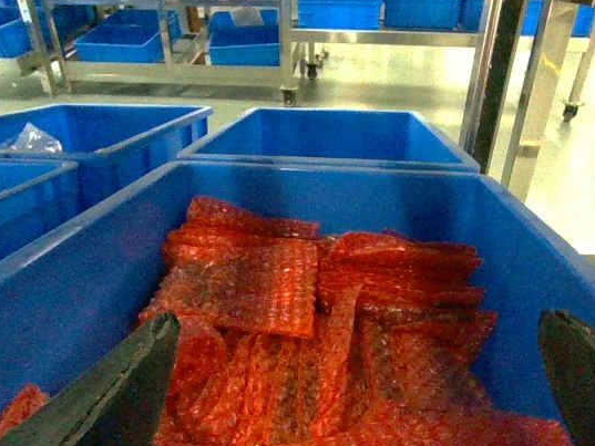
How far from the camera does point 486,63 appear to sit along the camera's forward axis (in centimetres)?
70.9

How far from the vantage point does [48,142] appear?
80.1 centimetres

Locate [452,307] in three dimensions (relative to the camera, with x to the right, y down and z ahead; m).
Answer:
(0.135, 0.074, 0.382)

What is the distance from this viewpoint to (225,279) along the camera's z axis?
39.1 cm

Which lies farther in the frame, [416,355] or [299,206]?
[299,206]

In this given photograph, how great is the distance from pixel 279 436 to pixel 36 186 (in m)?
0.34

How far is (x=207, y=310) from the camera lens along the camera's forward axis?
35.2cm

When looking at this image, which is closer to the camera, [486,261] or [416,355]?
[416,355]

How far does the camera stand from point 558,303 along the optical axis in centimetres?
28.2

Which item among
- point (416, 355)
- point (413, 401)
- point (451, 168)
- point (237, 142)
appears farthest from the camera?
point (237, 142)

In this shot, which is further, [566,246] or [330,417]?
[566,246]

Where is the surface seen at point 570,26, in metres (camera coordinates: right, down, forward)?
(0.372, -0.270, 0.597)

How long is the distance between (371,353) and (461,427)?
108 mm

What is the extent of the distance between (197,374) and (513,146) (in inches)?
24.78

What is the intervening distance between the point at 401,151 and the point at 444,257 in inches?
23.19

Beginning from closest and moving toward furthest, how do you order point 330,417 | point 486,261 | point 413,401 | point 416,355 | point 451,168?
point 330,417
point 413,401
point 416,355
point 486,261
point 451,168

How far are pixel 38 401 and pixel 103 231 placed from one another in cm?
14.8

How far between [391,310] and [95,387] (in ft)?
1.05

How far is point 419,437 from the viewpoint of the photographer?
22.1cm

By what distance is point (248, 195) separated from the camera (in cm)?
49.9

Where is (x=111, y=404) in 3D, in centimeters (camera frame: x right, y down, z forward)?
(-3.0, 3.0, 7.4)

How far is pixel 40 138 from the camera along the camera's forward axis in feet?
2.59

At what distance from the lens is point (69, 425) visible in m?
0.07
